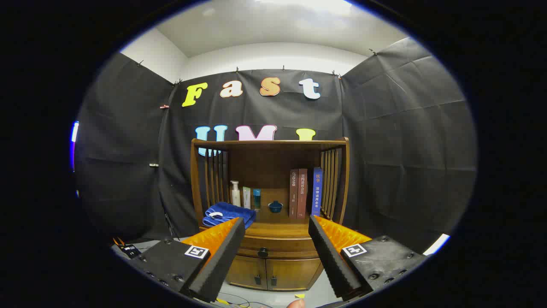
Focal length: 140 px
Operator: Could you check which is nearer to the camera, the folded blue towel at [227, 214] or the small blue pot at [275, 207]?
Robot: folded blue towel
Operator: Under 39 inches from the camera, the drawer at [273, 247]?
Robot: yes
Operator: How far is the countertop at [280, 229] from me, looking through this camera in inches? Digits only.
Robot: 19.6
